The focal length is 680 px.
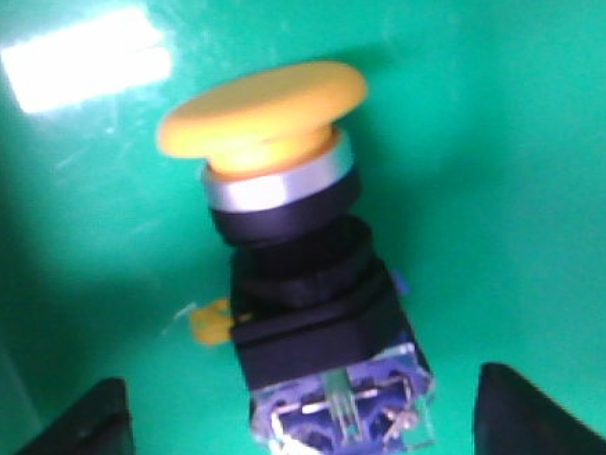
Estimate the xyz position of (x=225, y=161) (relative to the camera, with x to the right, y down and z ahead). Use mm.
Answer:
(-14, -12, 119)

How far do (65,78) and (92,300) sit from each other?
0.159ft

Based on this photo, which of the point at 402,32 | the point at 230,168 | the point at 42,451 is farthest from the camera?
the point at 402,32

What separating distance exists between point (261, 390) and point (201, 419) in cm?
3.7

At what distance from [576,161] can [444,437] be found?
7.4 centimetres

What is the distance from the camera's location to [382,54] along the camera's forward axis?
14.2 cm

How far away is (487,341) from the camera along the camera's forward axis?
0.16m

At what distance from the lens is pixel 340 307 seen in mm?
127

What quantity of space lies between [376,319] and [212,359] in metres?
0.05

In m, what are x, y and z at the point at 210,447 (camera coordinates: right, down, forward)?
(-0.023, 0.054, 0.165)

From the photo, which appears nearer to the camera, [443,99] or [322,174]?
[322,174]

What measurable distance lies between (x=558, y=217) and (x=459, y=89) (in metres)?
0.04

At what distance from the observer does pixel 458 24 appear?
0.14 metres

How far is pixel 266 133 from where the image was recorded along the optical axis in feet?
0.37

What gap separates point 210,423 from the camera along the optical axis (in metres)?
0.16

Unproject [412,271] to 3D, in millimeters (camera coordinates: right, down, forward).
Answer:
(25, 10, 156)

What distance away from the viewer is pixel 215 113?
0.385 feet

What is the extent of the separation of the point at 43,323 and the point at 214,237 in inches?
1.70

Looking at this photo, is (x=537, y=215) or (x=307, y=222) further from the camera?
(x=537, y=215)

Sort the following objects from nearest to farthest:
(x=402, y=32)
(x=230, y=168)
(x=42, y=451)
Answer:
(x=42, y=451)
(x=230, y=168)
(x=402, y=32)

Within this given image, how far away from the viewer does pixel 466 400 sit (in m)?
0.17

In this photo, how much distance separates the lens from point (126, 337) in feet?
0.51

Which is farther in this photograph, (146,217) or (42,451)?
(146,217)
